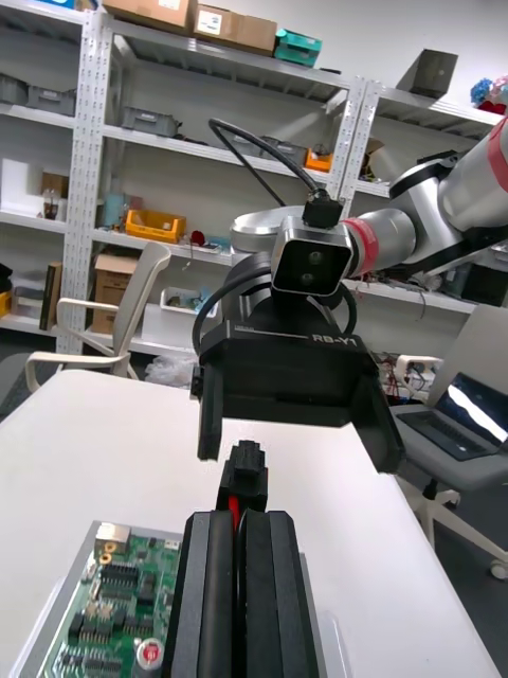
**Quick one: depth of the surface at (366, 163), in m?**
2.583 metres

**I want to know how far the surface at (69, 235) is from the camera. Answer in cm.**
241.7 centimetres

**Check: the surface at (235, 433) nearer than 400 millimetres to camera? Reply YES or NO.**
NO

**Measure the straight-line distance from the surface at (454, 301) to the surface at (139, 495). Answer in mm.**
2685 millimetres

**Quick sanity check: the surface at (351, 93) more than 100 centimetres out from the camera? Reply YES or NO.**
YES

